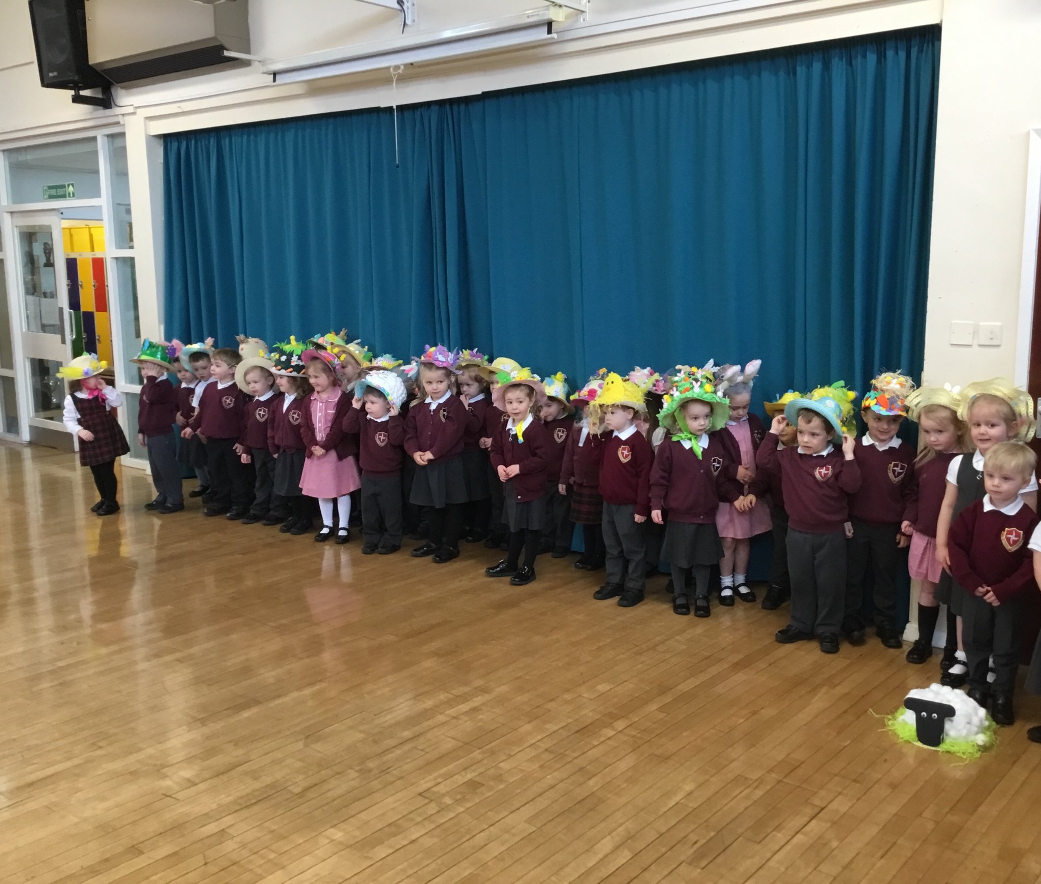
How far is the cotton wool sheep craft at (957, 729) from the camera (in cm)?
338.7
